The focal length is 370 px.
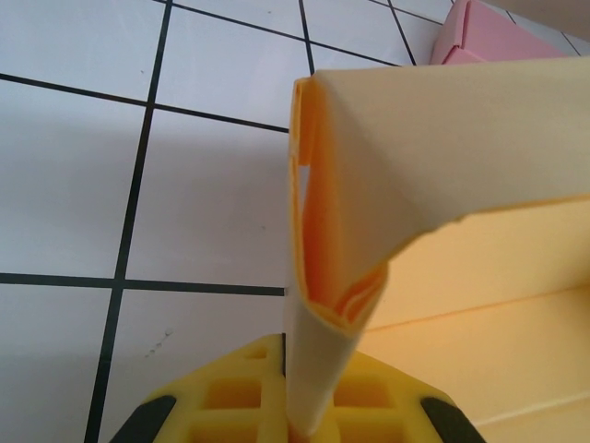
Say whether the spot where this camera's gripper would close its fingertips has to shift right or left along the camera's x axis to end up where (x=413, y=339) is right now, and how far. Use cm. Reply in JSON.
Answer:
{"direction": "right", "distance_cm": 4.8}

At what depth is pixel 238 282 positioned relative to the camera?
15.6 cm

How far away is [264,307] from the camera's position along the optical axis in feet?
0.505

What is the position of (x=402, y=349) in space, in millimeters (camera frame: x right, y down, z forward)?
(44, 50, 145)

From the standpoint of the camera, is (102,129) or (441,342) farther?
(102,129)

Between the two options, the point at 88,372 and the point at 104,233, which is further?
the point at 104,233

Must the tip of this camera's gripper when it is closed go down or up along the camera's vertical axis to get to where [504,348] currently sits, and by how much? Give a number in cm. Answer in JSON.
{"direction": "down", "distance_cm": 1.8}

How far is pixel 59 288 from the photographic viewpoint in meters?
0.132

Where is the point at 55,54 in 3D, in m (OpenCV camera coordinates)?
(-0.124, -0.088, 0.188)

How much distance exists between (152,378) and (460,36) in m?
0.297

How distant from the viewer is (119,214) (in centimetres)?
15.4

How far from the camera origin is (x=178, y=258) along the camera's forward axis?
0.502 ft

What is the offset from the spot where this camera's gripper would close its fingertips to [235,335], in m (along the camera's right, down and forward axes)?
(-0.024, 0.010, 0.050)

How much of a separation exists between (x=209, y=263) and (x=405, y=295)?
0.082m

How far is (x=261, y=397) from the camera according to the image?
6.9 cm

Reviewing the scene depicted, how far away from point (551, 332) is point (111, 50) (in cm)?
26.4

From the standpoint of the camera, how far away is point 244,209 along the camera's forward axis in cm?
17.7

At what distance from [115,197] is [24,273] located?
45 millimetres

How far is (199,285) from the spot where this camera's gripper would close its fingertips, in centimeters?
7.0

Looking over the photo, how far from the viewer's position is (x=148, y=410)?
2.37 inches

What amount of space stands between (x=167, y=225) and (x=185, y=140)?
0.051m

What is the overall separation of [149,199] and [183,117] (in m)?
0.056

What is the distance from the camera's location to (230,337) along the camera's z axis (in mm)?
143

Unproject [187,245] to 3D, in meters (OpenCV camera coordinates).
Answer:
(-0.046, 0.009, 0.158)

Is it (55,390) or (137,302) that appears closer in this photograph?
(55,390)

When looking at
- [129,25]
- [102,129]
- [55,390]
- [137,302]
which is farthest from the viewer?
[129,25]

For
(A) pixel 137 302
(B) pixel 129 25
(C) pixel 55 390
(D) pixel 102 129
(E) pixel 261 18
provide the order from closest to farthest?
(C) pixel 55 390 < (A) pixel 137 302 < (D) pixel 102 129 < (B) pixel 129 25 < (E) pixel 261 18
